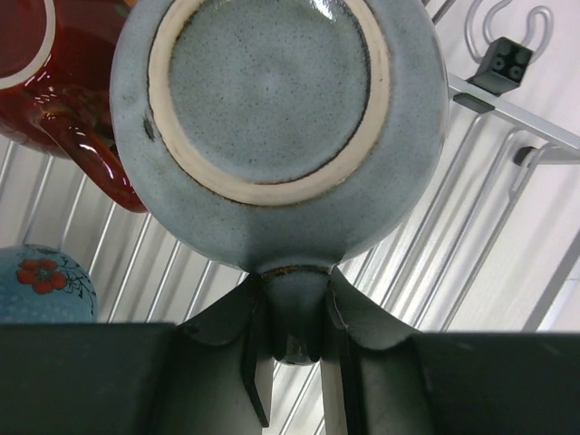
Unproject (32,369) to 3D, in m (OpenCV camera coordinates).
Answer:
(-0.024, 0.014, 0.032)

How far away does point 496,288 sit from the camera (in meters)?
0.285

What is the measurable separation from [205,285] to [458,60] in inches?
10.05

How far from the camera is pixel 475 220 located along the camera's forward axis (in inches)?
10.86

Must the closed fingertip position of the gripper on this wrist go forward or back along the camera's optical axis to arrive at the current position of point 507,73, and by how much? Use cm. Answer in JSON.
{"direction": "forward", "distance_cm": 2.8}

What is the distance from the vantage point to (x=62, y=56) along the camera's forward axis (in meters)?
0.136

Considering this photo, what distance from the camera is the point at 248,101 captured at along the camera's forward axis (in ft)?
0.254

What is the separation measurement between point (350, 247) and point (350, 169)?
23 millimetres

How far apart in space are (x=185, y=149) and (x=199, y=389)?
0.186 feet

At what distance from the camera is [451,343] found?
0.107 ft

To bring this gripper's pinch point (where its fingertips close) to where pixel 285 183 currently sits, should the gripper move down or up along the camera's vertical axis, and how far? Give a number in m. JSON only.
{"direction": "up", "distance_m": 0.027}

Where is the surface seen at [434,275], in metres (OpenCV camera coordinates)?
(0.112, 0.046, 0.283)

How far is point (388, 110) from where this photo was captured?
78 mm

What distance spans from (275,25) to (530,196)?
275mm

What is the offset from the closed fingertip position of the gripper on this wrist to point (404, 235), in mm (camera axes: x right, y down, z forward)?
(85, -6, 127)

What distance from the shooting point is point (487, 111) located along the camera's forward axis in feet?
0.645

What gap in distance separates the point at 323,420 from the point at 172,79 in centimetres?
8.1

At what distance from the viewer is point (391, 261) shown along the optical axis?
0.916 ft

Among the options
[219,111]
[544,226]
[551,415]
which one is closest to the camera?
[551,415]

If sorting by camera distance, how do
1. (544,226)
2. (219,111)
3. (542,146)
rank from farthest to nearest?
1. (544,226)
2. (542,146)
3. (219,111)

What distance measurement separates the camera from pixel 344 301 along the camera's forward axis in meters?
0.093

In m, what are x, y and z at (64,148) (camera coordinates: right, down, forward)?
(-0.103, -0.031, 0.157)

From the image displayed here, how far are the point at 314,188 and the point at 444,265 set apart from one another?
23.5cm

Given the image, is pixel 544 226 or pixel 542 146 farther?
pixel 544 226

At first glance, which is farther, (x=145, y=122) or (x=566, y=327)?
(x=566, y=327)

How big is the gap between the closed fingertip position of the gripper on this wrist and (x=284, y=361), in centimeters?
4.8

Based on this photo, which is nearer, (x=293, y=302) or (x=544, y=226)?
(x=293, y=302)
